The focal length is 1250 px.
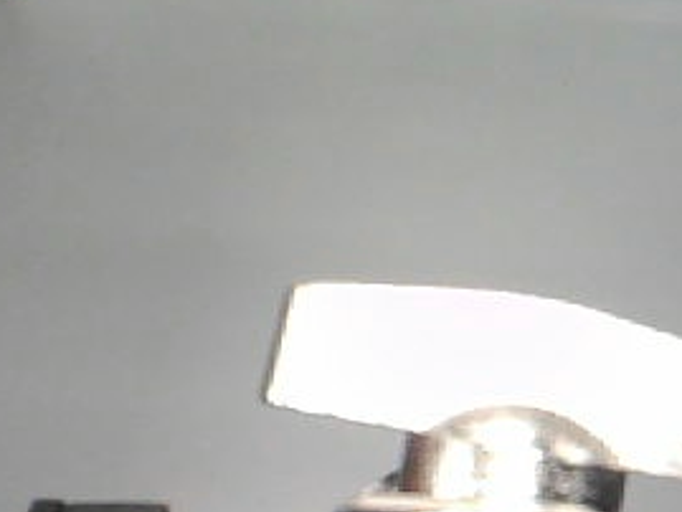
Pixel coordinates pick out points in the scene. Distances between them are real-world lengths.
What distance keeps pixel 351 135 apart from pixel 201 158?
240 millimetres

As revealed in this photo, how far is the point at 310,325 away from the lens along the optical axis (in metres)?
0.139

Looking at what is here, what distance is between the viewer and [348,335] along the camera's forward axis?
0.136m

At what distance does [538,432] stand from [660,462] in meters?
0.014

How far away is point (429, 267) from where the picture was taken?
1.781 meters

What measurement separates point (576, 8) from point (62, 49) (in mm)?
951

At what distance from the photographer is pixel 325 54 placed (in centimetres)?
218.9

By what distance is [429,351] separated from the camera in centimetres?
13.0

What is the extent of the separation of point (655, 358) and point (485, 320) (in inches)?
0.75

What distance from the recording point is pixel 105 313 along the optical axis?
5.443ft

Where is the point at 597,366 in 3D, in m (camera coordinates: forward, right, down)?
(0.130, 0.027, 0.012)

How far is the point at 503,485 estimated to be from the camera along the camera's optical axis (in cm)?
11.6

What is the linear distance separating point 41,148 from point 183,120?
22.1 cm

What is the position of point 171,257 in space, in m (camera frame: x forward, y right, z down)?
(1.752, -0.234, 0.002)

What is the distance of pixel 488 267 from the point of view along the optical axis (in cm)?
178.8

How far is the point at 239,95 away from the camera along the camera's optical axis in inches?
81.82

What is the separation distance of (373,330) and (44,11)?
221.3 cm

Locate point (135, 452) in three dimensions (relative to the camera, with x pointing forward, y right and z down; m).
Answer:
(1.478, -0.237, 0.228)
